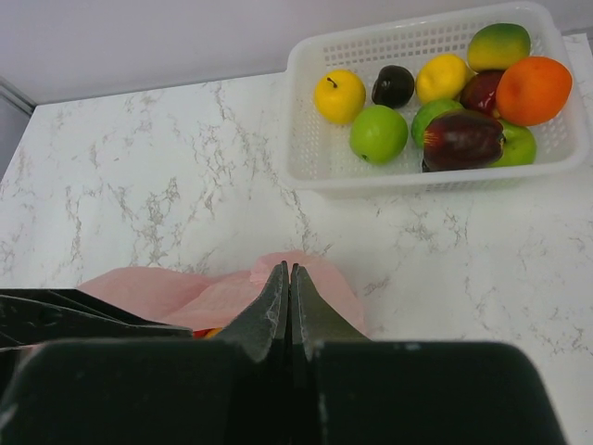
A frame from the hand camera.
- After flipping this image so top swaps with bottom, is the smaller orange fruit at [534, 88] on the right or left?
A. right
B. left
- A. right
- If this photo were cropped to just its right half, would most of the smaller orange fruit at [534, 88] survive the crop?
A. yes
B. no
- A. yes
